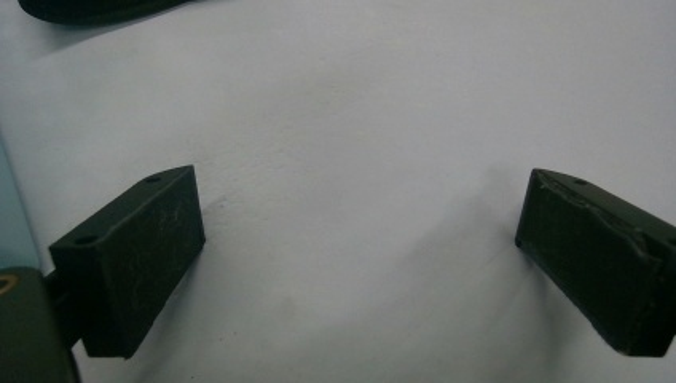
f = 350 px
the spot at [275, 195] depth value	0.105 metres
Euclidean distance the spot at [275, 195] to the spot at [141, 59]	0.074 metres
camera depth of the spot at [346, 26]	0.135 metres
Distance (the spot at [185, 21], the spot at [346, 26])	0.062 metres
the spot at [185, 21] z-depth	0.133 metres
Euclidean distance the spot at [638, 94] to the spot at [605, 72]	0.014 metres
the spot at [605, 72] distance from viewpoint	0.131 metres
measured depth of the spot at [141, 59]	0.125 metres
